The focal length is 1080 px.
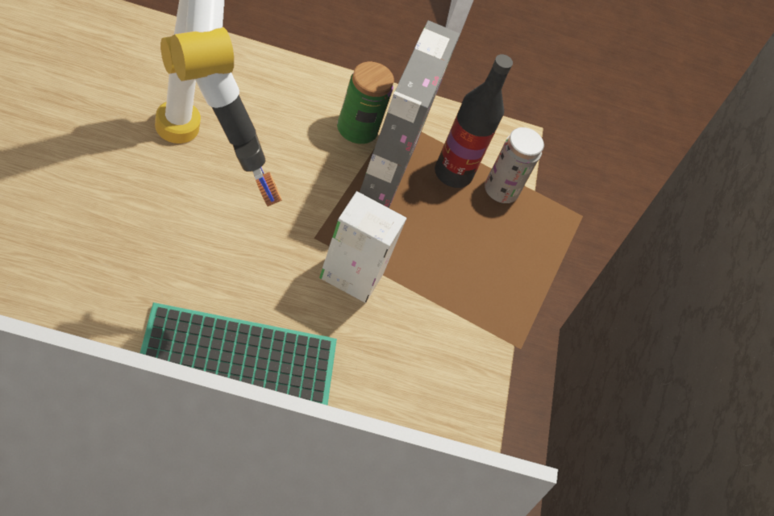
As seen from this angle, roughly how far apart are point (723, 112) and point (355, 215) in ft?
2.536

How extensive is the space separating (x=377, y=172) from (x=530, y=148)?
0.279 metres

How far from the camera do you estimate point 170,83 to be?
1822 mm

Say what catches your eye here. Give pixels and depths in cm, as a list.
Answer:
- jar (365, 102): 191.4 cm
- keyboard (243, 351): 170.0 cm

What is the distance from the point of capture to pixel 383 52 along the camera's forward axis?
122.92 inches

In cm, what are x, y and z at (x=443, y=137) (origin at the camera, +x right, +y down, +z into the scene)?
(10.8, -23.2, 207.2)

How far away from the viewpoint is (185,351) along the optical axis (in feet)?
5.499

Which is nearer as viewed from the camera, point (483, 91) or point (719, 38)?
point (483, 91)

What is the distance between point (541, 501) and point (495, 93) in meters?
1.048

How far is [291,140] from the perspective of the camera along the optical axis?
78.01 inches

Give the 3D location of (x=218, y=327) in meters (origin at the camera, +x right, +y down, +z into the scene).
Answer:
(-0.268, 0.111, 1.713)

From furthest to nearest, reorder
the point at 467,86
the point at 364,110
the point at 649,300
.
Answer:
the point at 467,86, the point at 649,300, the point at 364,110

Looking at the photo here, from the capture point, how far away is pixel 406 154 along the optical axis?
179.6cm

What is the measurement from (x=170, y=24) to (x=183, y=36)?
0.750 metres

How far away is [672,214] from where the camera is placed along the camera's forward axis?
2.129m

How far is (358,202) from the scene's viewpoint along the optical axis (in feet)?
5.620

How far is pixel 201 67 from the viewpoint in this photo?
136.6 cm

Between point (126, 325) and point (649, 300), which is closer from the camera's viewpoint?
point (126, 325)
